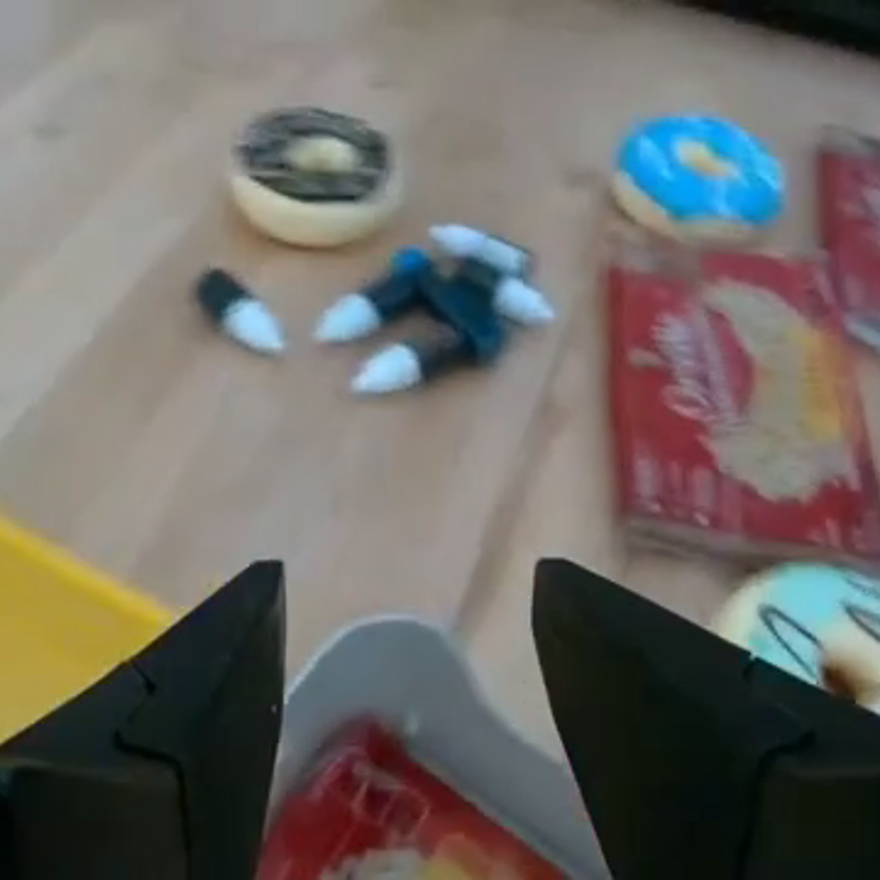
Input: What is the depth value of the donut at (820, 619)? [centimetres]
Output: 25.7 cm.
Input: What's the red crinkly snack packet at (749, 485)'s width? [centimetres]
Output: 10.2 cm.
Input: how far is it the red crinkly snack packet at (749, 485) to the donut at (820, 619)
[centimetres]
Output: 6.1 cm.
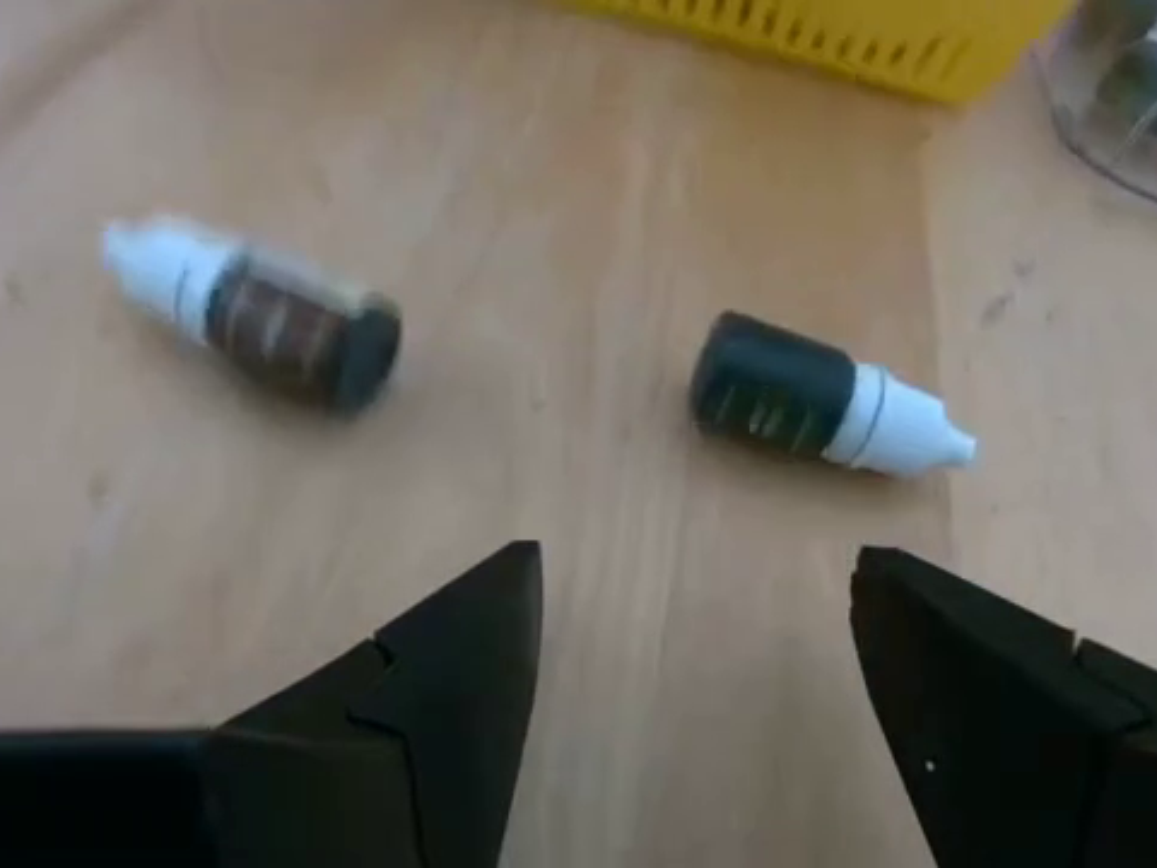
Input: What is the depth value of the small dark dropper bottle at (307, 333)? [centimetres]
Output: 11.4 cm.
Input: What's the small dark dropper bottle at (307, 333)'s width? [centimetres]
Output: 1.7 cm.
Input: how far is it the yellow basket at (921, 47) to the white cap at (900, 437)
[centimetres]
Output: 12.8 cm.
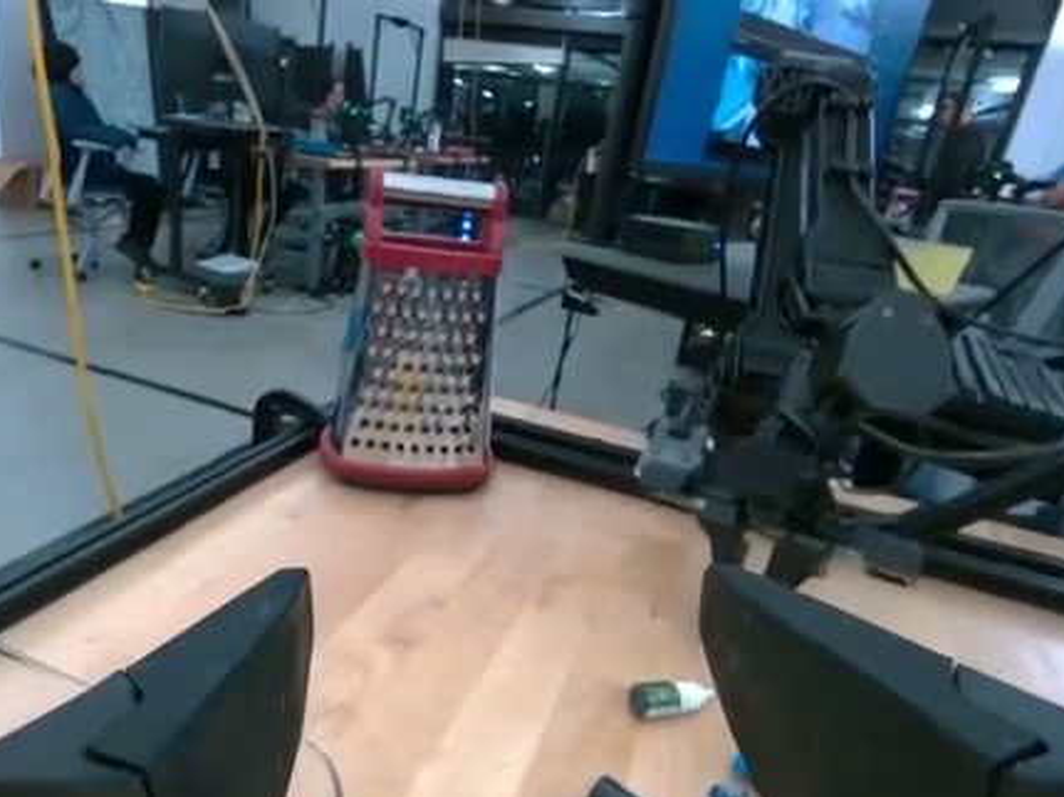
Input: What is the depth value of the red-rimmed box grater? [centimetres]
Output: 67.4 cm.
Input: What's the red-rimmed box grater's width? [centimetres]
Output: 11.5 cm.
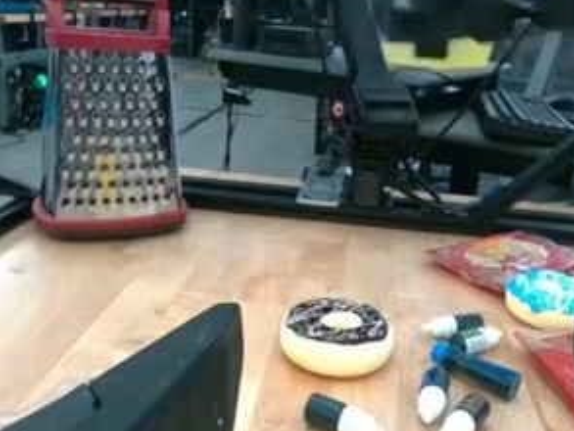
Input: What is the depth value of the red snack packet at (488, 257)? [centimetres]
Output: 66.9 cm.
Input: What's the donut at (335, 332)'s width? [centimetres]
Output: 7.9 cm.
